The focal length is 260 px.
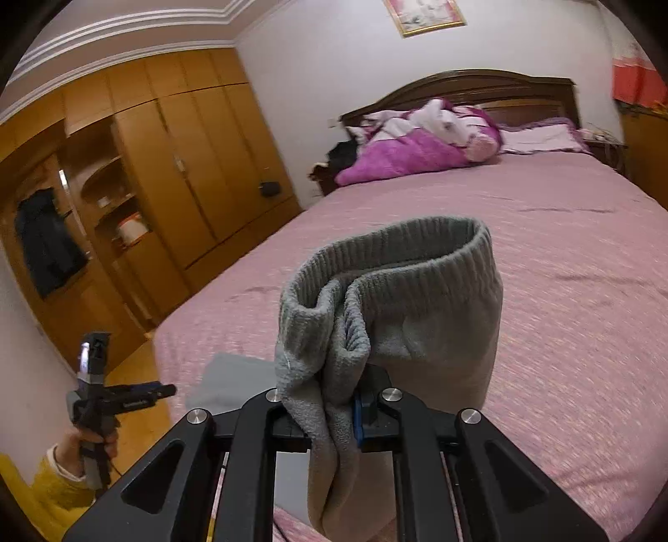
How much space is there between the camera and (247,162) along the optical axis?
2.22 meters

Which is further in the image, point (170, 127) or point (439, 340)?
point (170, 127)

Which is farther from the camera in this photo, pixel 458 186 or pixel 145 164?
pixel 145 164

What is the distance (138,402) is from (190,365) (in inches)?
9.95

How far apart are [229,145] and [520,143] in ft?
7.81

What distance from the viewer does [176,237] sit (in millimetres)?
1731

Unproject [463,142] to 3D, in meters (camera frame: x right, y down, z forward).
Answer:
(0.586, -0.617, 0.930)

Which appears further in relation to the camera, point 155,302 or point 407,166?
point 155,302

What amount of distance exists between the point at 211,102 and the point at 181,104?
0.34m

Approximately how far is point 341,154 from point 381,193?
1.12 metres

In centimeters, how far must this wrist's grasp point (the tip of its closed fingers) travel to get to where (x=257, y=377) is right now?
27.7

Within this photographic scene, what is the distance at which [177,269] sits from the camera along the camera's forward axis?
179.4cm

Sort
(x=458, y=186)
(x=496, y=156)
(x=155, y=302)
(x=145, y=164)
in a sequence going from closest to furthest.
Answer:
(x=458, y=186) < (x=496, y=156) < (x=145, y=164) < (x=155, y=302)

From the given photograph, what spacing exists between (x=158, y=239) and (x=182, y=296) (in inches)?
20.08

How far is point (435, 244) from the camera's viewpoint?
10.3 centimetres

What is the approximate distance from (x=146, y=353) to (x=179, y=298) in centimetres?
54.0

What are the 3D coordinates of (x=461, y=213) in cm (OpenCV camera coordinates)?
(33.7, -17.4, 60.2)

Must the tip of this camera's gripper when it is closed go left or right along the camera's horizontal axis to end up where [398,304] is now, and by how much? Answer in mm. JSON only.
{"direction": "right", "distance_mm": 24}

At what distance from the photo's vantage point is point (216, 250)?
79.47 inches

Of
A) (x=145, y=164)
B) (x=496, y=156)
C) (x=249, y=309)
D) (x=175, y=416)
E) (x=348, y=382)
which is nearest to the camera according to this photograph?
(x=348, y=382)

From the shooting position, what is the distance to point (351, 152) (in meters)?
1.88

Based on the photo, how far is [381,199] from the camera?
3.229ft

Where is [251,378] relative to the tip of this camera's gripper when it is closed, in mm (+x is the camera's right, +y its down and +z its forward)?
(-126, 115, 228)

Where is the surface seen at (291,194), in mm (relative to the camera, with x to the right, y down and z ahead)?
(-459, -922, 2670)

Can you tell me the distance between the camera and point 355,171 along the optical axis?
148.3 centimetres

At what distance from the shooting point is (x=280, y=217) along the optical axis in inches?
101.01

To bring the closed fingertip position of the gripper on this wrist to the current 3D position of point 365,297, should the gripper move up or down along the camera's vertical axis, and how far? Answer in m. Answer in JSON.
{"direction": "up", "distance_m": 0.030}
